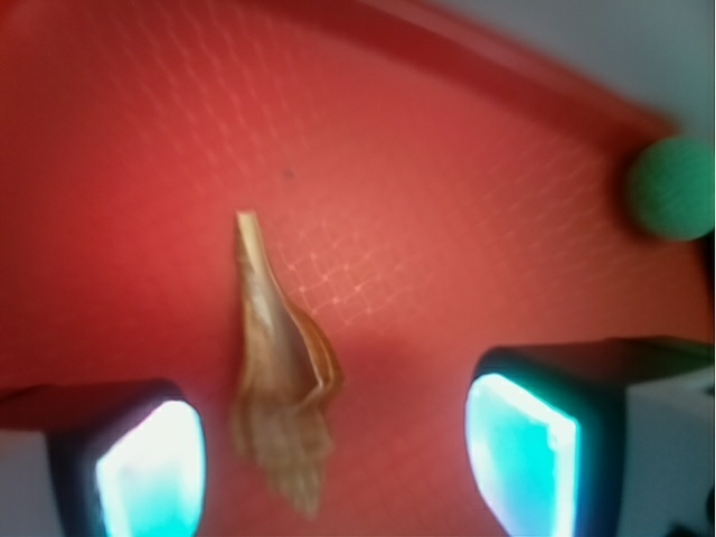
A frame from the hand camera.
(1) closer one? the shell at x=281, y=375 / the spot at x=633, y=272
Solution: The shell at x=281, y=375.
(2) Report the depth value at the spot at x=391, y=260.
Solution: Around 12.6 centimeters.
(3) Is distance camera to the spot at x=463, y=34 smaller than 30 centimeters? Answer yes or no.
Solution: Yes.
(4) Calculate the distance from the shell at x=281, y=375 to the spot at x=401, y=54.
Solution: Around 11.8 centimeters.
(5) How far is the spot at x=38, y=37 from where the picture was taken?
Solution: Around 11.0 centimeters.
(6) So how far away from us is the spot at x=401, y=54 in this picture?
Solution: Around 13.1 centimeters.
